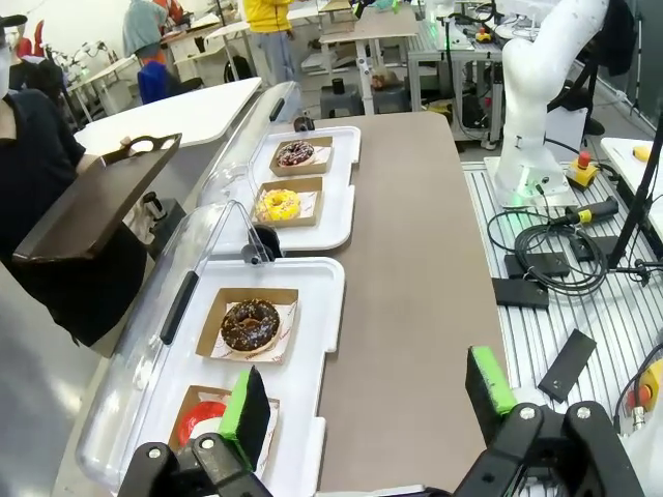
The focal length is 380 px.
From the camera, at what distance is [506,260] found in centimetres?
78.0

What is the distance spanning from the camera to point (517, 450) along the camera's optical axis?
7.2cm

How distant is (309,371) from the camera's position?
50.7cm

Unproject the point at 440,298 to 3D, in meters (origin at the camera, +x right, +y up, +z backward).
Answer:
(0.189, -0.069, -0.594)

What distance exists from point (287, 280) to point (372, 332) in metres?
0.170

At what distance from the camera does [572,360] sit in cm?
58.6

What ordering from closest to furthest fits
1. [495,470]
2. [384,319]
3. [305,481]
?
[495,470]
[305,481]
[384,319]

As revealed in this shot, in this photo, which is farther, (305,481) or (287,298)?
(287,298)

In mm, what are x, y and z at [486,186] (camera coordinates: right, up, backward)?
(435, 188, -942)

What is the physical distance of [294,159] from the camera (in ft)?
2.885

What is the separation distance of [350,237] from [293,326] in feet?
0.753

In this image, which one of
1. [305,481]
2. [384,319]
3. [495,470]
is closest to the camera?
[495,470]

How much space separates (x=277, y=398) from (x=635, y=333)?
0.736m

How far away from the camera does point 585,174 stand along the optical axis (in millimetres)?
847

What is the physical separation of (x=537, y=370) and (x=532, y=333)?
0.081 meters

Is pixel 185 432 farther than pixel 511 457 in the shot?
Yes

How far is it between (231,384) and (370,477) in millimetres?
222

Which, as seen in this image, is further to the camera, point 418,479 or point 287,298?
point 287,298

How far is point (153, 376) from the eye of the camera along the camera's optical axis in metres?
0.494

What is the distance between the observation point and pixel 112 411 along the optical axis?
0.444m

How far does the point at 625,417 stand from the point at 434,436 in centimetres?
41.6

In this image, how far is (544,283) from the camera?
71.5 centimetres

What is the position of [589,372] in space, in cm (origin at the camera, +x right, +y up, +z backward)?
(50.0, -21.9, -56.3)
